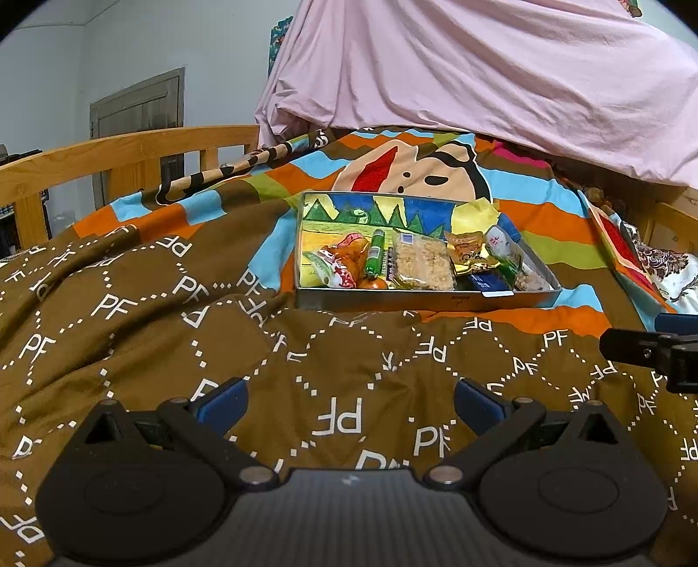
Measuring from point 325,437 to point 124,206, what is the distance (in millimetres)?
441

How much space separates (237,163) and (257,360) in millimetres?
481

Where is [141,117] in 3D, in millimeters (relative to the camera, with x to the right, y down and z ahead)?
(-1118, -980, 1239)

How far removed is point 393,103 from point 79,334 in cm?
87.2

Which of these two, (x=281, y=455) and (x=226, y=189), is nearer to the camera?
(x=281, y=455)

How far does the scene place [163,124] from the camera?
4.027 feet

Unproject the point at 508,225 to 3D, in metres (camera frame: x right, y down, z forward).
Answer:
(0.268, -0.130, 0.496)

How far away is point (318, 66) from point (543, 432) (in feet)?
3.37

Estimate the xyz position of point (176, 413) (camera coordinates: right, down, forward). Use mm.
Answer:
(-52, 33, 83)

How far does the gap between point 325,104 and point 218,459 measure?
94.9cm

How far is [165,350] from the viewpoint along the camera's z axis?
8.18 inches

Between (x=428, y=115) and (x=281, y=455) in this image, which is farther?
(x=428, y=115)

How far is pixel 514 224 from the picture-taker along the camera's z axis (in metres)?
0.53

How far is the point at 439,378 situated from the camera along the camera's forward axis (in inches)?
10.04

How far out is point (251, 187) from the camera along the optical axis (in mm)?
446

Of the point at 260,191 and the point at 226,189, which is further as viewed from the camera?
the point at 260,191

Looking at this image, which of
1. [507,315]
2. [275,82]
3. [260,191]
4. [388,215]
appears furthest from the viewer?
[275,82]

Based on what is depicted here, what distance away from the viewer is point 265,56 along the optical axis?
3.217 ft

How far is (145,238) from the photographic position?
287 millimetres

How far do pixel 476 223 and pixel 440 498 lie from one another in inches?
21.79

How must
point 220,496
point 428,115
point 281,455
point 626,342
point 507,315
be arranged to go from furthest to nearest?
point 428,115, point 507,315, point 281,455, point 626,342, point 220,496

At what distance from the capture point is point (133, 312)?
0.685ft

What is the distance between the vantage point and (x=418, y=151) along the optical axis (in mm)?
620
